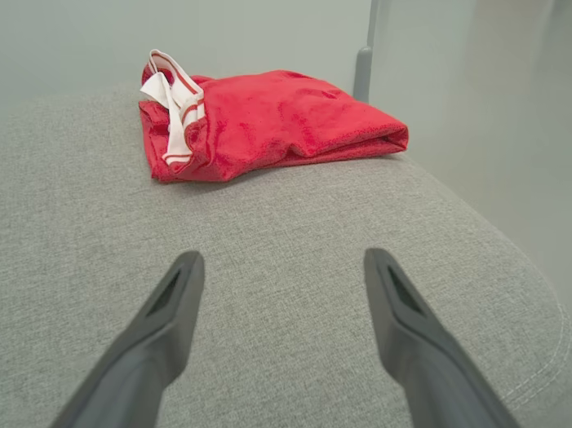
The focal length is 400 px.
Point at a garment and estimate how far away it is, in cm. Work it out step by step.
Position in the image: (231, 126)
Edges: (140, 112), (390, 153)
Apparent size = sqrt((390 - 140)^2 + (153 - 112)^2) = 253 px
Actual size: about 21.2 cm
Distance = focal length * actual size / apparent size = 400 * 21.2 / 253 = 33.5 cm
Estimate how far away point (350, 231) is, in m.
0.262
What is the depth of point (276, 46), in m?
0.880
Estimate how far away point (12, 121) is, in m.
0.380
